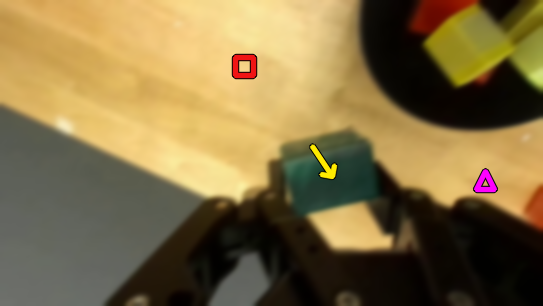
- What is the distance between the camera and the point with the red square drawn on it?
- 12.8 inches
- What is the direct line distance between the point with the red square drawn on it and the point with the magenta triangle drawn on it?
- 11.0 inches
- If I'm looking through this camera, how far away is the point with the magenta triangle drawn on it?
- 12.9 inches
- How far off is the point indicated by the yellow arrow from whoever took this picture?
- 5.6 inches
